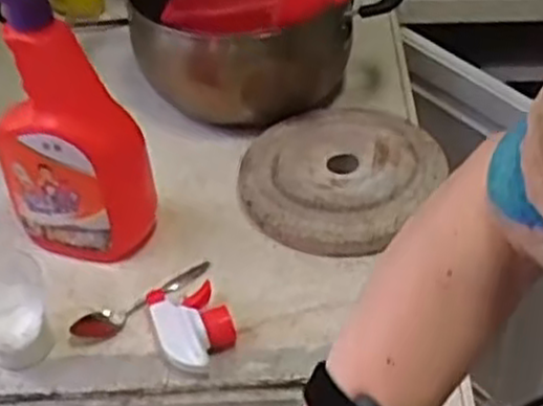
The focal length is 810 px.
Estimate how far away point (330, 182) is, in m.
0.825
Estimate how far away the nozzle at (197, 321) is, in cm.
67.2
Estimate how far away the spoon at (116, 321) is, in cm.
70.3
